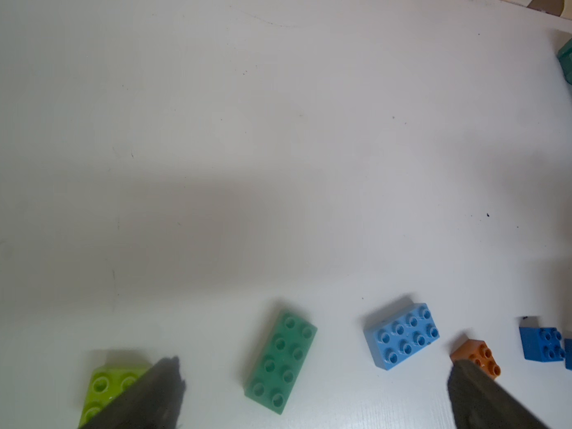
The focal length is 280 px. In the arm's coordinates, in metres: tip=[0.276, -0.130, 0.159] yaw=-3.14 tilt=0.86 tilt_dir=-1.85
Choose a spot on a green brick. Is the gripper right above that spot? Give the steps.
Green brick: pixel (272, 381)
Going straight down, the gripper lands at: (264, 345)
Error right in the picture ≈ 0.007 m
Error up in the picture ≈ -0.023 m
Picture right, in the arm's axes = (cos(yaw), sin(yaw)) = (cos(-3.14), sin(-3.14)) = (-1.000, -0.002)
Picture up, in the arm's axes = (-sin(yaw), cos(yaw)) = (0.002, -1.000)
Move = error right · picture right + error up · picture up = 0.007 · (-1.000, -0.002) + (-0.023) · (0.002, -1.000) = (-0.007, 0.023) m
Goal = tip + move = (0.276, -0.130) + (-0.007, 0.023) = (0.269, -0.107) m
Length of the move = √((-0.007)² + 0.023²) = 0.024 m
Lined up (within 0.02 m)? 0.024 ≥ 0.02, so no
